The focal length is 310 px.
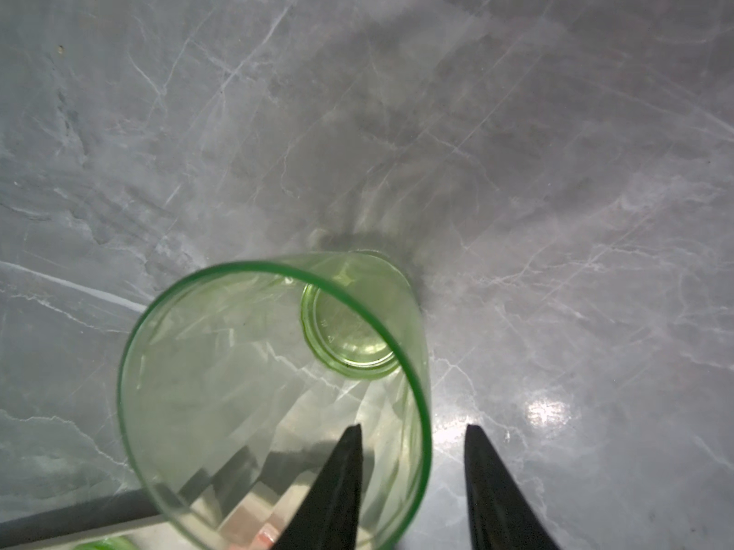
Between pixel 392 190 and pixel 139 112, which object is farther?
pixel 139 112

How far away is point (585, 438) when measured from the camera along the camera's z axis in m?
0.151

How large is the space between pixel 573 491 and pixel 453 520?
0.228 ft

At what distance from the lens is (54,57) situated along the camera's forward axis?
7.34 inches

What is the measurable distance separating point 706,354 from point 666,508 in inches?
3.29

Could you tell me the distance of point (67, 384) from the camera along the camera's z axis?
0.229 m

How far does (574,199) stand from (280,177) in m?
0.146

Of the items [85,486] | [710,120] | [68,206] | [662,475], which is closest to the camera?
[710,120]

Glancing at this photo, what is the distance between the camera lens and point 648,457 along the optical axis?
0.145 m

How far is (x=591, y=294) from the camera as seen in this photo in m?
0.138

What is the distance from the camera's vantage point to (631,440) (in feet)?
0.477

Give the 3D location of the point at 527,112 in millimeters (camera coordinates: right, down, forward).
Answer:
(74, -70, 131)

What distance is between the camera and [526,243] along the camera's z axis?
0.464 ft

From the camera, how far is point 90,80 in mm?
184

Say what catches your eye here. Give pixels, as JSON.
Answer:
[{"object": "green glass", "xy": [245, 381]}]

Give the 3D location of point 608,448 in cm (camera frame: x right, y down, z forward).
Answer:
(12.8, 8.7, 14.9)

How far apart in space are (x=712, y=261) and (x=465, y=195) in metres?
0.118

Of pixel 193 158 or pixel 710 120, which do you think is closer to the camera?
pixel 710 120
